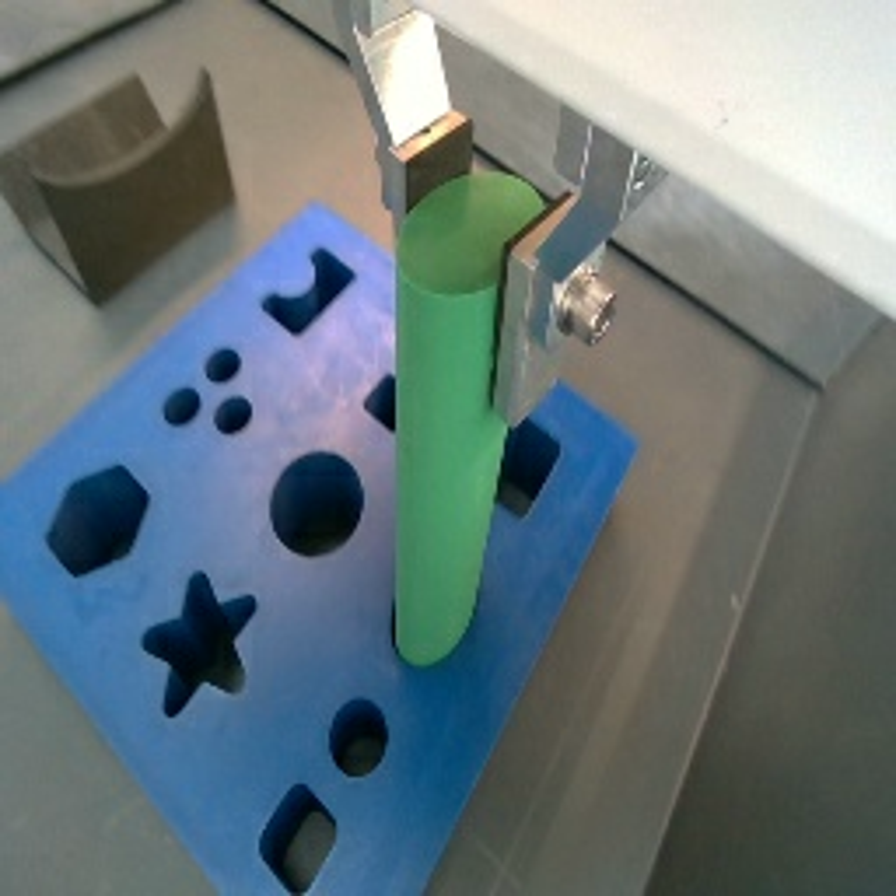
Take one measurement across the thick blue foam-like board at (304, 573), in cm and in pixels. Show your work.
Real span: about 23.1 cm
Opposite edges: (85, 410), (501, 719)
Apparent span = sqrt((501 - 85)^2 + (719 - 410)^2) = 518 px
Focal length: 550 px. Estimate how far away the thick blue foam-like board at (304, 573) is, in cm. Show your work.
Depth = focal length * real span / apparent span = 550 * 23.1 / 518 = 24.5 cm
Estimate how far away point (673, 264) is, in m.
0.406
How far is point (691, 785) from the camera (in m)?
0.265
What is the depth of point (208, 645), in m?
0.264
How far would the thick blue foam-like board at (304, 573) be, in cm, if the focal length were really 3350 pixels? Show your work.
Depth = focal length * real span / apparent span = 3350 * 23.1 / 518 = 149.4 cm
